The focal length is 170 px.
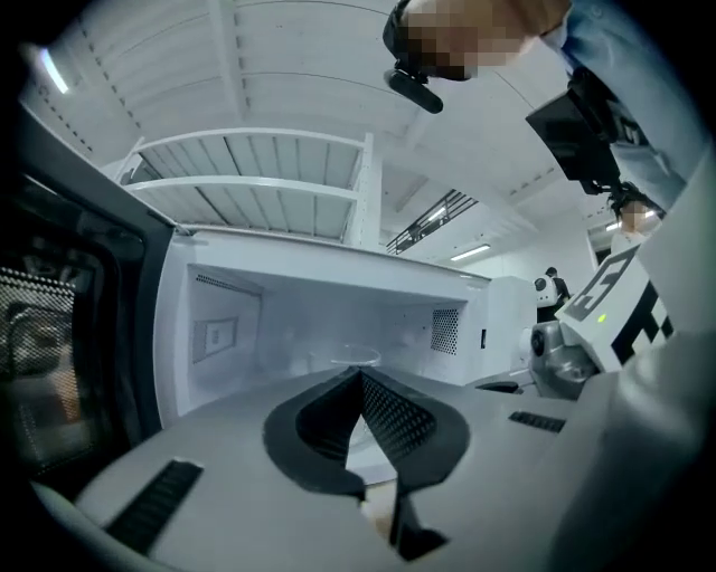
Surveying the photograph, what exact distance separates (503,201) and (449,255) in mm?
2632

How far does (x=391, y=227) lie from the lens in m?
6.97

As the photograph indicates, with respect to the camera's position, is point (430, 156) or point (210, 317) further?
point (430, 156)

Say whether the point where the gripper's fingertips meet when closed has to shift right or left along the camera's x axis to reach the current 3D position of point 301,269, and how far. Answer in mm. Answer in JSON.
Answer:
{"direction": "left", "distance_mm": 52}

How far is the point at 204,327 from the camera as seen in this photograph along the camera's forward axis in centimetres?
17.0

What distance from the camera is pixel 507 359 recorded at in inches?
5.75

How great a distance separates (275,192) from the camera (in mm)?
762

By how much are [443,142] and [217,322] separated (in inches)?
96.52

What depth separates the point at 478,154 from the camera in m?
1.50

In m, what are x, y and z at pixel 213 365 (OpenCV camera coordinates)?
(-0.209, 0.117, 0.186)

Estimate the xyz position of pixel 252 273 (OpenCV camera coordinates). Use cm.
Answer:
(-8.6, -1.0, 12.5)

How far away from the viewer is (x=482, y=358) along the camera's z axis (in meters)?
0.16

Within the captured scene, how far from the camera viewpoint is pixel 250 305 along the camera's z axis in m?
0.30

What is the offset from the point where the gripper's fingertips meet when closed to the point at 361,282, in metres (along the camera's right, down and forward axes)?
(-0.005, -0.056, 0.030)

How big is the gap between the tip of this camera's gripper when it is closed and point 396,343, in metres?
0.22

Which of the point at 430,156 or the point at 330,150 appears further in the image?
the point at 430,156

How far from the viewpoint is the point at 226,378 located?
0.688 feet

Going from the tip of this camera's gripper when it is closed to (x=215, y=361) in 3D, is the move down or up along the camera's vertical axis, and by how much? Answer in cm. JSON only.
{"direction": "down", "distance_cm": 6.0}

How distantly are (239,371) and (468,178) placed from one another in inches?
111.01

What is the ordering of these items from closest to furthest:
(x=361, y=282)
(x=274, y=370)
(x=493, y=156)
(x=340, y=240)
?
(x=361, y=282) < (x=274, y=370) < (x=340, y=240) < (x=493, y=156)

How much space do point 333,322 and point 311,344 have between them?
73 mm

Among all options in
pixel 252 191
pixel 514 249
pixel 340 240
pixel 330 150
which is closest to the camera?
pixel 252 191

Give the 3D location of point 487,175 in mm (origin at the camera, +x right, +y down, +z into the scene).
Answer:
(1812, -1543, 1771)

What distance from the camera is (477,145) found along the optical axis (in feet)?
4.55

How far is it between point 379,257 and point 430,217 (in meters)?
5.21

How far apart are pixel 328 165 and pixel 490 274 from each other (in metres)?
4.11

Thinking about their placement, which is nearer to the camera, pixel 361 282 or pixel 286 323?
pixel 361 282
